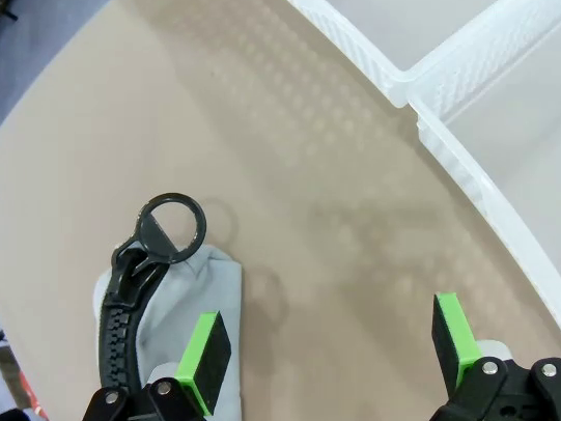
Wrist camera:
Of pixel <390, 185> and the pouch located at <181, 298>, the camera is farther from pixel <390, 185>.
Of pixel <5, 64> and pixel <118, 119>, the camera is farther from pixel <5, 64>.
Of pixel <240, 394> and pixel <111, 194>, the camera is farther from pixel <111, 194>.
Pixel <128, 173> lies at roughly 29.1cm from the camera.
